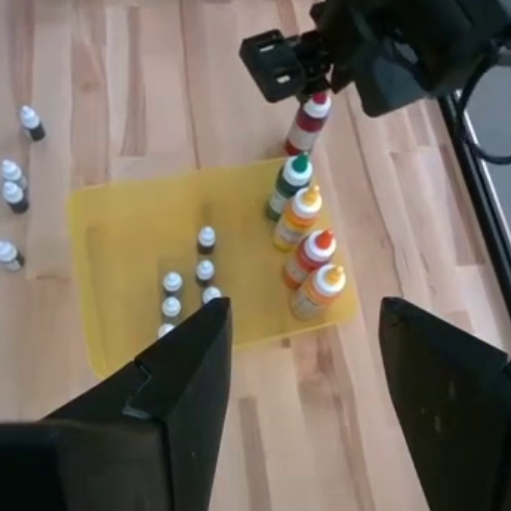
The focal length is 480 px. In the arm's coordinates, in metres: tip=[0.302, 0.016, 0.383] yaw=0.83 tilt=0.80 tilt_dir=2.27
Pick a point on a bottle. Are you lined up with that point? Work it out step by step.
Bottle: pixel (294, 178)
Spot straight below the gripper: (225, 428)
Offset right in the picture ≈ 0.054 m
Offset up in the picture ≈ 0.230 m
Picture right, in the arm's axes = (cos(yaw), sin(yaw)) = (cos(0.83), sin(0.83)) = (0.675, 0.738)
Picture up, in the arm's axes = (-sin(yaw), cos(yaw)) = (-0.738, 0.675)
Move = offset right * picture right + offset up * picture up = 0.054 * (0.675, 0.738) + 0.230 * (-0.738, 0.675) = (-0.133, 0.195) m
Goal = tip + move = (0.302, 0.016) + (-0.133, 0.195) = (0.169, 0.211) m
Length of the move = sqrt((-0.133)^2 + 0.195^2) = 0.236 m
Lined up (within 0.02 m)? 0.236 >= 0.02, so no
